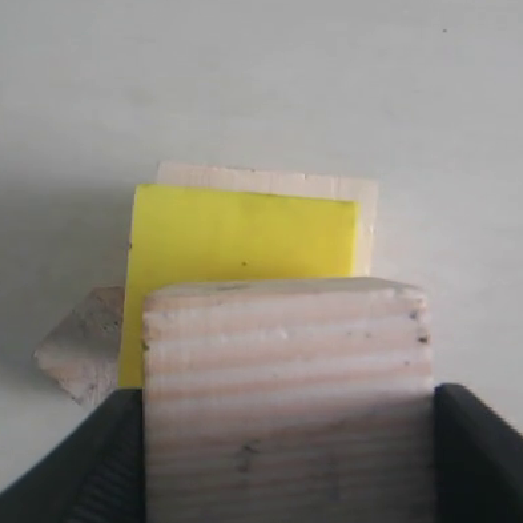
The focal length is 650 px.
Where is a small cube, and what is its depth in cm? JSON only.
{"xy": [320, 362], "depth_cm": 10.7}
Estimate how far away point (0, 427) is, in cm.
32.7
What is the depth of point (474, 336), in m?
0.310
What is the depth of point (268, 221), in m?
0.174
